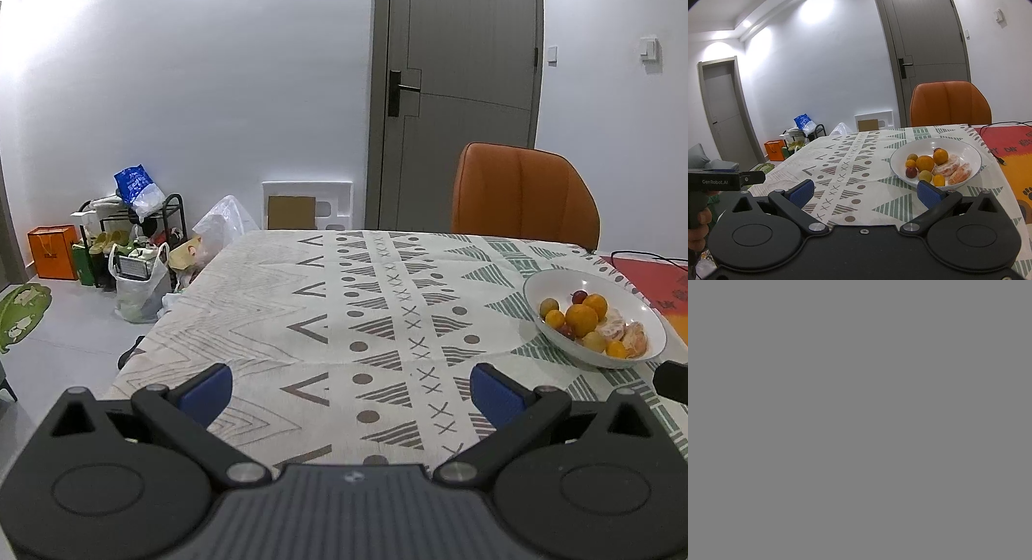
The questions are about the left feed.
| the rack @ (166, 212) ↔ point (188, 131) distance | 43.8 cm |
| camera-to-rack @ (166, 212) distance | 166.7 cm |
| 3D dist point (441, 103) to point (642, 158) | 99.9 cm |
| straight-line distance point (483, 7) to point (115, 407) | 202.2 cm |
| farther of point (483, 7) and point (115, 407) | point (483, 7) |
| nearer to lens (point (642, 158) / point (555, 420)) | point (555, 420) |
